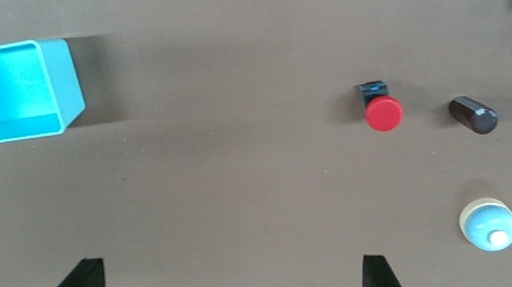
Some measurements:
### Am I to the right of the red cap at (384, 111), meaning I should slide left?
No.

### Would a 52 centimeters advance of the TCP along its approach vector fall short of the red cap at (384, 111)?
No.

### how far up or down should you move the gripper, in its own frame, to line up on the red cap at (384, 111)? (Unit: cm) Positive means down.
-2.7

